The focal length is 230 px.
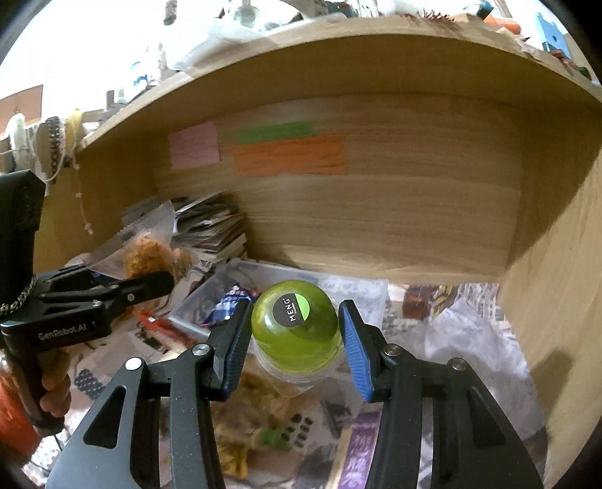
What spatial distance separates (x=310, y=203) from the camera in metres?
0.393

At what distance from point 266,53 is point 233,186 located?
32.8 centimetres

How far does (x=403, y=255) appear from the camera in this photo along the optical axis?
0.370 meters

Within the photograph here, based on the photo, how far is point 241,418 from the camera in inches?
7.06

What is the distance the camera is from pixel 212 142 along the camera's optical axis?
15.79 inches

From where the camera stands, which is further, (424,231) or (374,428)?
(424,231)

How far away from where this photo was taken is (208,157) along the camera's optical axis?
419 millimetres

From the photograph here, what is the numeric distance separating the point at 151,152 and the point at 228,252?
34.8 centimetres

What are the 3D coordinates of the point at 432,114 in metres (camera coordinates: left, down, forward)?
(-0.197, -0.194, 0.250)

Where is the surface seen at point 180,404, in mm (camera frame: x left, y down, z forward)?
(33, 45, 50)

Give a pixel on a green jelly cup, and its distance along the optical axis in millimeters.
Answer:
(297, 327), 100 millimeters

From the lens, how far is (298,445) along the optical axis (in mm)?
168

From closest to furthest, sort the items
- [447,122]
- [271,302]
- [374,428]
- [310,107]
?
[271,302]
[374,428]
[447,122]
[310,107]

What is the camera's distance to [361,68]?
0.530 ft

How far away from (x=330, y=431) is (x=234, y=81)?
14.31 inches

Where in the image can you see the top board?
[339,41]

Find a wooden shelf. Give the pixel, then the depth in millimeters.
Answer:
[376, 226], 367 millimeters

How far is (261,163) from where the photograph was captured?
388 mm

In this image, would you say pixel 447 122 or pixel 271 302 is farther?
pixel 447 122

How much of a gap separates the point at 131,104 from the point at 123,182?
32.1 centimetres
